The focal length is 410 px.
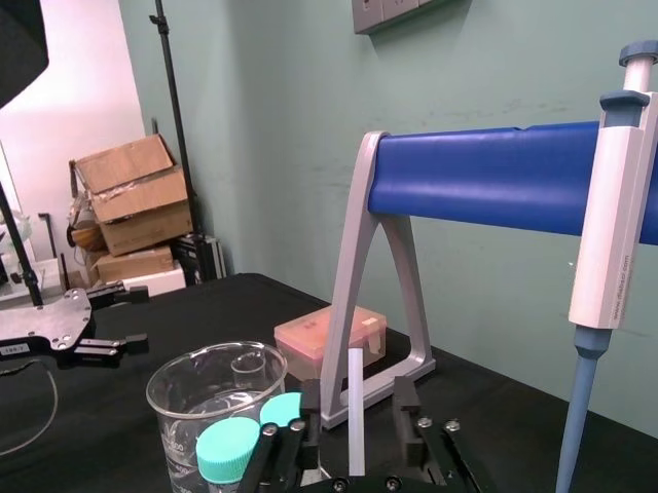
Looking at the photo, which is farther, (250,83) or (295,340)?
(250,83)

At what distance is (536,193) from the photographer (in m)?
0.256

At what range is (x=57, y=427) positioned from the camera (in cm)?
42.4

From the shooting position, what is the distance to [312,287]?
1.283 metres

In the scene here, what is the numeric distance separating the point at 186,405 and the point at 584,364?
0.268 m

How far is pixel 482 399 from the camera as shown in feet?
1.368

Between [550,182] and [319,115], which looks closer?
[550,182]

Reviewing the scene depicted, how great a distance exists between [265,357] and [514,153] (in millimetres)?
232

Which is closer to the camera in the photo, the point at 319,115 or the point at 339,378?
the point at 339,378

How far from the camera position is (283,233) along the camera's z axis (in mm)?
1356

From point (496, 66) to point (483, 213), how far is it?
0.487m

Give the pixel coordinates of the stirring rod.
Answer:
[356,410]

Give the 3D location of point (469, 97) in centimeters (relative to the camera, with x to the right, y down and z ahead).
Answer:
(23.8, -27.3, 70.2)

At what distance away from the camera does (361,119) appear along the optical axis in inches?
36.81

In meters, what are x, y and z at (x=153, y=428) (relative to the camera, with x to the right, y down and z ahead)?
(-0.183, 0.179, 0.409)

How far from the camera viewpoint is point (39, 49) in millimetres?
1090

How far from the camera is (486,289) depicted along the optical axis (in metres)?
0.750

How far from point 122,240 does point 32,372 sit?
52.71 inches
